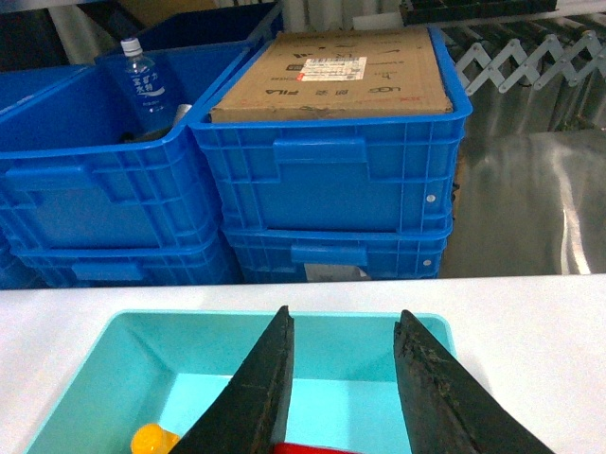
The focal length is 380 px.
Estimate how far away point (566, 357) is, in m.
0.392
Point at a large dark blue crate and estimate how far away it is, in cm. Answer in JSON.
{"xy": [79, 189], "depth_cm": 46.1}
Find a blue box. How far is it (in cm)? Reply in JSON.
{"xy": [361, 174], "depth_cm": 44.1}
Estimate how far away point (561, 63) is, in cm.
106.8
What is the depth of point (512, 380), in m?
0.381
